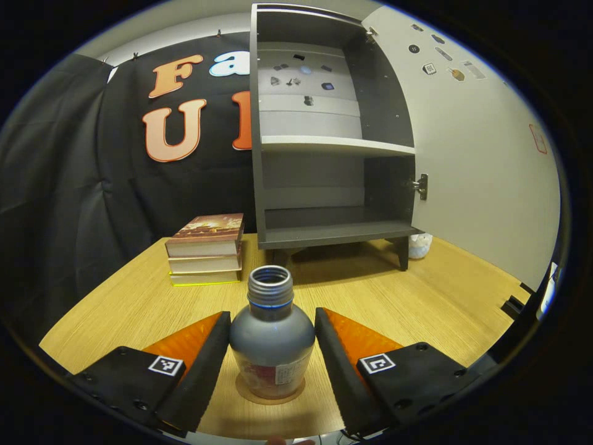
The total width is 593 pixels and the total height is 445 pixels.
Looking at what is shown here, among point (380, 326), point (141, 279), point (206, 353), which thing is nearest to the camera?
point (206, 353)

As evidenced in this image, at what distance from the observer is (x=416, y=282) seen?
0.420 metres

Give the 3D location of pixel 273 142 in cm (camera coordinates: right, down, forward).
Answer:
(-3.6, -15.7, 31.9)

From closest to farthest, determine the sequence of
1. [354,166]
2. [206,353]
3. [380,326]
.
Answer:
[206,353], [380,326], [354,166]

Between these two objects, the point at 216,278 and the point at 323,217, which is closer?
the point at 216,278

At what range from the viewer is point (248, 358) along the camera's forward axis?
0.102m

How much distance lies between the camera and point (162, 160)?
2.304ft

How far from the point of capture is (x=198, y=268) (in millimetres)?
440

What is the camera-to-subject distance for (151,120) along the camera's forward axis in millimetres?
628

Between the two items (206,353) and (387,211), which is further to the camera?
(387,211)

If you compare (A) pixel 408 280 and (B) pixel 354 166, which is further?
(B) pixel 354 166

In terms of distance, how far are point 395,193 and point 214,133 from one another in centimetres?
72.5

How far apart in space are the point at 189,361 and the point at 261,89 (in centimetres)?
76.7

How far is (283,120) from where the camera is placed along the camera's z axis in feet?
1.901

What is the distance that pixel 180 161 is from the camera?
72.2 centimetres

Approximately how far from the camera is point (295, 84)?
1.807 feet

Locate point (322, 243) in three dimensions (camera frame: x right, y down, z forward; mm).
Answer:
(52, 46, 390)

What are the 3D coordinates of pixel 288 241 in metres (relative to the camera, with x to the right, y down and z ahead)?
(-0.014, 0.042, 0.377)

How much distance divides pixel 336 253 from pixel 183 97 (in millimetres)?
983

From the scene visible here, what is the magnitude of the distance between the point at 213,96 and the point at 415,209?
0.908 metres

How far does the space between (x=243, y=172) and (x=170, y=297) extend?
0.603 m

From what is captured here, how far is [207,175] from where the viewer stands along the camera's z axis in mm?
761

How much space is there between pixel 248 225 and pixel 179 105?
28.46 inches
